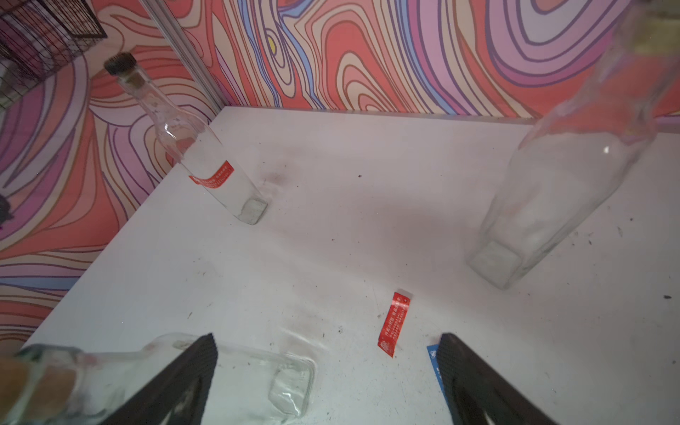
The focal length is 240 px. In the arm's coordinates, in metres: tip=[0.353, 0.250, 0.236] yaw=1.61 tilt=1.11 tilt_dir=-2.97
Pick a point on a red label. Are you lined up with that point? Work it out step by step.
Red label: at (397, 312)
Going straight down, the gripper lands at: (379, 382)
Gap right in the image ≈ 0.031 m
Gap up in the image ≈ 0.069 m
Image right, in the arm's axes = (cos(yaw), sin(yaw)) = (cos(1.61), sin(1.61)) = (-0.039, 0.999)
Image up, in the arm's axes = (-sin(yaw), cos(yaw)) = (-0.999, -0.039)
Move = gap right * image right + gap up * image up = 0.031 * (-0.039, 0.999) + 0.069 * (-0.999, -0.039) = (-0.070, 0.028) m
Goal = tip + move = (0.353, 0.250) + (-0.070, 0.028) = (0.283, 0.278) m
Length of the move = sqrt((-0.070)^2 + 0.028^2) = 0.075 m
Lined up (within 0.02 m)? 0.075 >= 0.02, so no
